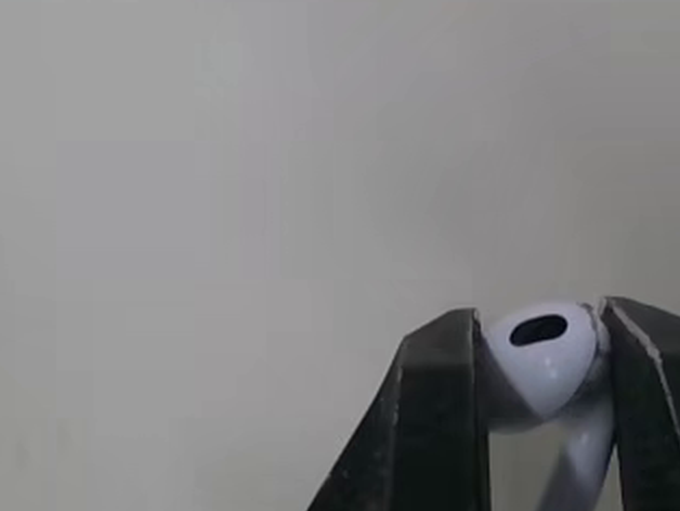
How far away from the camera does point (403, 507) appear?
65 mm

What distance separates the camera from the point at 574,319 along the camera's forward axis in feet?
0.275

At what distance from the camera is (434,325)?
0.277 ft

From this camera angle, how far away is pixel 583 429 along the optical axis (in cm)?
8.7

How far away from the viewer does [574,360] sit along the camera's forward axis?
0.083 meters

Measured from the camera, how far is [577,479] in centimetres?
8.7

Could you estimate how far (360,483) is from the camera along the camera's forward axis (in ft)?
0.228
